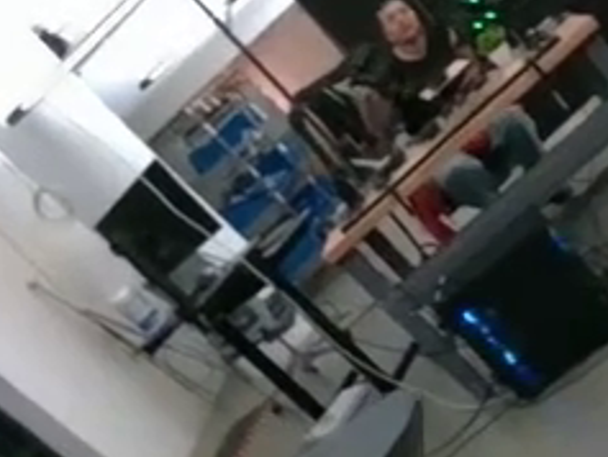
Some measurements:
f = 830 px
Camera distance of point (111, 237)? Tell me briefly.
=> About 3.55 meters from the camera.
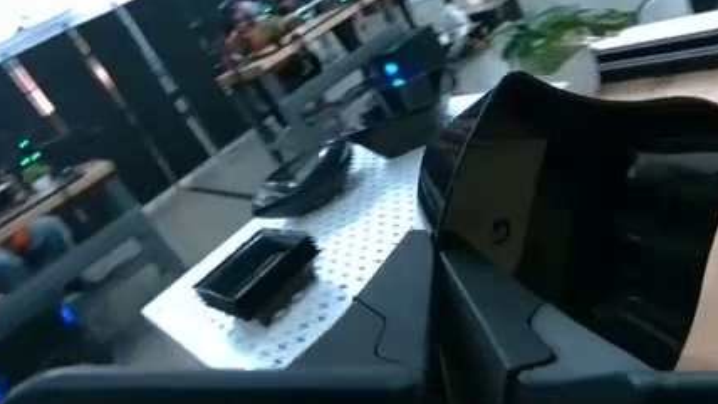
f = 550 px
Camera distance of point (42, 41)? Tell me briefly.
=> About 4.42 meters from the camera.
